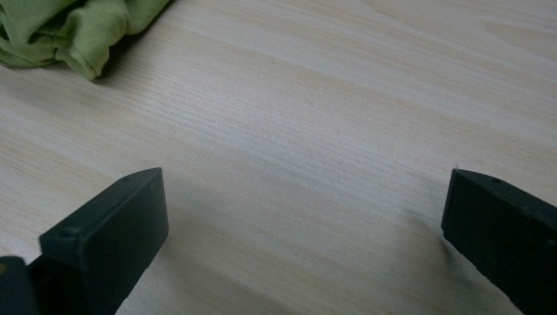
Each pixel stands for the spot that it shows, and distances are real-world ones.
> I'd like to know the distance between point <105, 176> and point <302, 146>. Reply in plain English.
Going straight from point <105, 176> to point <302, 146> covers 7.7 cm.
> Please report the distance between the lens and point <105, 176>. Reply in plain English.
From the lens, point <105, 176> is about 10.8 cm away.
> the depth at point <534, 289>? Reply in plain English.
Along the camera's viewing axis, point <534, 289> is 6.0 cm out.
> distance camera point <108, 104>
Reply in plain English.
The depth of point <108, 104> is 12.3 cm.
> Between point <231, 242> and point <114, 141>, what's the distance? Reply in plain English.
The distance from point <231, 242> to point <114, 141> is 6.4 cm.
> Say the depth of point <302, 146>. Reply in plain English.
Along the camera's viewing axis, point <302, 146> is 11.4 cm out.
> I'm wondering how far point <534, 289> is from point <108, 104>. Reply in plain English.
Going straight from point <108, 104> to point <534, 289> covers 15.1 cm.
